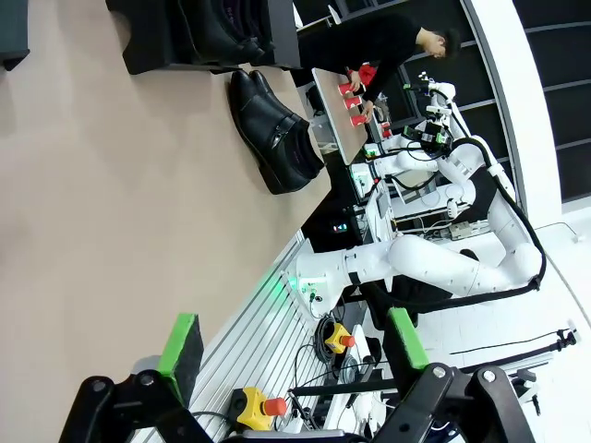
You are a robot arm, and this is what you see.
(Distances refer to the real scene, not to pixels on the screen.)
The spot at pixel x=408, y=171 is how far from the spot at pixel x=577, y=235?
=> 3.08 metres
The spot at pixel x=181, y=351 is how far from the spot at pixel x=259, y=380?
=> 0.68 metres
The spot at pixel x=549, y=401 is how far from the spot at pixel x=281, y=160?
=> 2.78 metres
Checking: how far is the spot at pixel x=281, y=160 from my camera right now?
=> 0.64 metres
The spot at pixel x=408, y=171 further away than the spot at pixel x=577, y=235?
=> no
Give me the range from the camera to the spot at pixel x=533, y=185.
=> 3.67 metres
